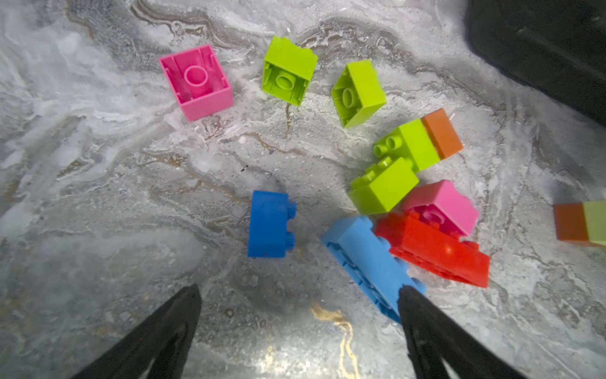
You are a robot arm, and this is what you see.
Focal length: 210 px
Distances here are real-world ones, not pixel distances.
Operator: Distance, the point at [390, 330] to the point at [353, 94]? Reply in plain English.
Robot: Between the point at [390, 330] and the point at [353, 94], the distance is 15.5 cm.
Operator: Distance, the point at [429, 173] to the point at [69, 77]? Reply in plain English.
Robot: Between the point at [429, 173] and the point at [69, 77], the distance is 26.5 cm.
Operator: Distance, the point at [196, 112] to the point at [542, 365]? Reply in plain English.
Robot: Between the point at [196, 112] and the point at [542, 365], the distance is 31.0 cm.
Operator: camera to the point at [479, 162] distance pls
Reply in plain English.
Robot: The distance from the camera to the point at [479, 162] is 19.4 cm.
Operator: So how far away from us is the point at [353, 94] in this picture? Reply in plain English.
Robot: The estimated depth of the point at [353, 94] from the camera is 15.1 cm.
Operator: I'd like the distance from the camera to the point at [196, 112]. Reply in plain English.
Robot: In camera coordinates, the point at [196, 112] has a depth of 13.4 cm.
